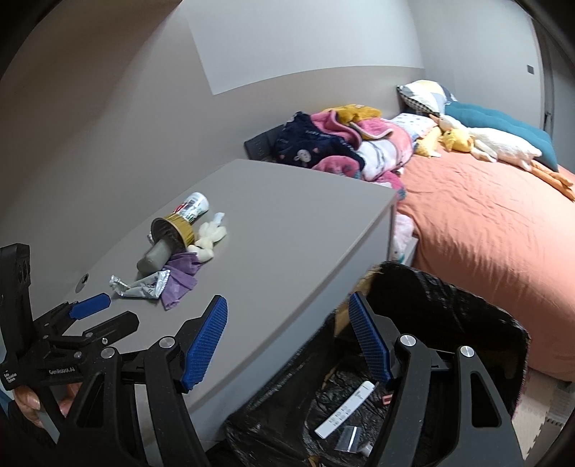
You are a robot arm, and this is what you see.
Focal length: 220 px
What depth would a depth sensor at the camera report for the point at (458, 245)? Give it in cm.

55.9 centimeters

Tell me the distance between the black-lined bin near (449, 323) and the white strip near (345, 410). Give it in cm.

24.9 centimeters

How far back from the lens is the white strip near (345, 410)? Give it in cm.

32.1 centimeters

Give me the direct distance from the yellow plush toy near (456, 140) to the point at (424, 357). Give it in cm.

138.7 centimeters

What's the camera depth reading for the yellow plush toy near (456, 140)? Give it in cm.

89.1 centimeters

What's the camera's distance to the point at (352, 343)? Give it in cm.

37.2 centimeters

